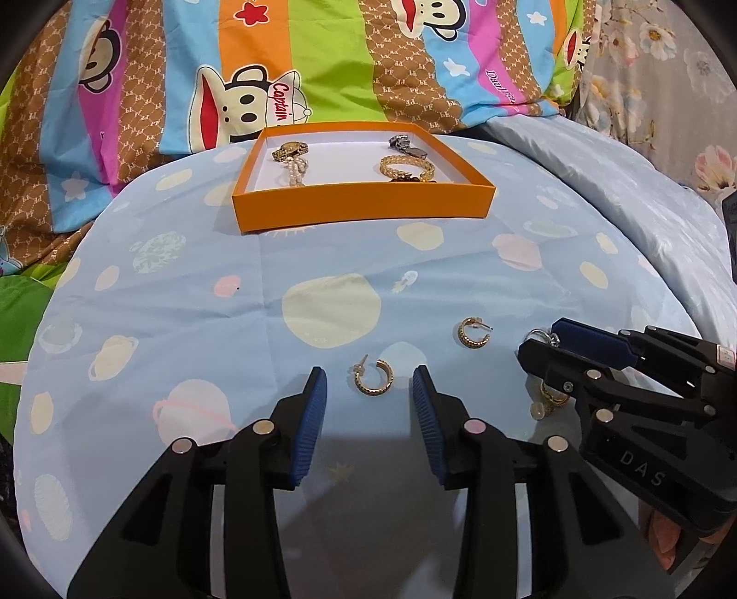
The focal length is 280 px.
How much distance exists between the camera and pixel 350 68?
385mm

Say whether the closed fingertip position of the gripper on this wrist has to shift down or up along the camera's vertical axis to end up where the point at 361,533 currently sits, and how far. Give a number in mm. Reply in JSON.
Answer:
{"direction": "down", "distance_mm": 57}

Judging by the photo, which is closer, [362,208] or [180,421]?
[180,421]

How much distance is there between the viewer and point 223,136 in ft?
1.20

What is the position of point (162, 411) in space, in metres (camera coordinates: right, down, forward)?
(-0.103, 0.056, 0.106)

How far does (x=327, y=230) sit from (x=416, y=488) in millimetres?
171

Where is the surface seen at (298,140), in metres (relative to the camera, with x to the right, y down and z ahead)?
(-0.091, -0.207, 0.320)

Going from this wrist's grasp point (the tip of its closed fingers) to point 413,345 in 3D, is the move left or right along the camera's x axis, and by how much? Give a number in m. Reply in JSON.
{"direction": "right", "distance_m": 0.023}

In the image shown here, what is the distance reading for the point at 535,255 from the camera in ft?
0.66

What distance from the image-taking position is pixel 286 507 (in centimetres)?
8.8

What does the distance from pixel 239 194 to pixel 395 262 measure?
0.12 metres

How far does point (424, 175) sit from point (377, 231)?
0.11 meters

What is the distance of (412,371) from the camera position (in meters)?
0.13

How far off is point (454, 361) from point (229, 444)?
4.32 inches

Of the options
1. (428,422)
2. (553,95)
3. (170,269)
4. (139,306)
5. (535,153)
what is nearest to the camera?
(428,422)

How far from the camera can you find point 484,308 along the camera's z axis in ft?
0.53

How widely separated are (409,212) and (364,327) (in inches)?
4.29

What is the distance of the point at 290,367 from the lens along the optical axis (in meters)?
0.13

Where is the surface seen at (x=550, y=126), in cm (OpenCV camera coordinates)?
(44.6, -42.5, 48.9)

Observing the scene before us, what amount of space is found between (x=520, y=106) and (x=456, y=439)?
74.8cm

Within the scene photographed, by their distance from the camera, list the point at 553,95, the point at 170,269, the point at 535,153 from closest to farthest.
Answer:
1. the point at 170,269
2. the point at 535,153
3. the point at 553,95

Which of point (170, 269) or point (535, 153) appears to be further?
point (535, 153)

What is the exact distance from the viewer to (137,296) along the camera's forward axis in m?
0.15

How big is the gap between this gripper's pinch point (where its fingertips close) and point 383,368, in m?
0.008

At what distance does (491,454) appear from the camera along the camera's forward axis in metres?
0.06

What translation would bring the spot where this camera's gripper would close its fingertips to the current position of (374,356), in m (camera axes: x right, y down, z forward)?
(0.003, -0.007, 0.007)

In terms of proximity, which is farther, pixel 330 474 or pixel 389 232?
pixel 389 232
